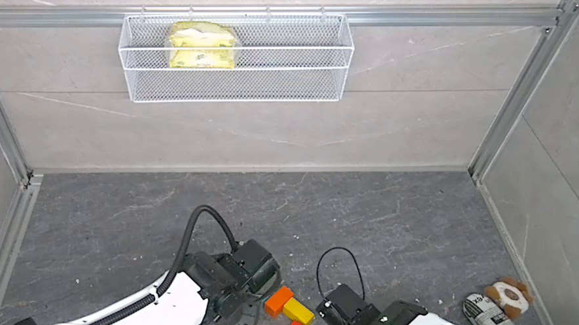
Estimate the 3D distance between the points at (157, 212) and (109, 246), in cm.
14.2
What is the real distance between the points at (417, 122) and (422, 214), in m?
0.225
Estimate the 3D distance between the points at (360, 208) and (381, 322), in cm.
55.3
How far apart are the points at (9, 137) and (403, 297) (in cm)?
98.3
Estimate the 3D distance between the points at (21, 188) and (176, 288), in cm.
86.9
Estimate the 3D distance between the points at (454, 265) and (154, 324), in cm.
79.1
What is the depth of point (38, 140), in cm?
120.7
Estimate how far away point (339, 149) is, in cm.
122.0
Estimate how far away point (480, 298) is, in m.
0.962
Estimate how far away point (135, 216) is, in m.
1.142
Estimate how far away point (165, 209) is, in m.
1.155
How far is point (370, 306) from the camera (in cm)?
70.5
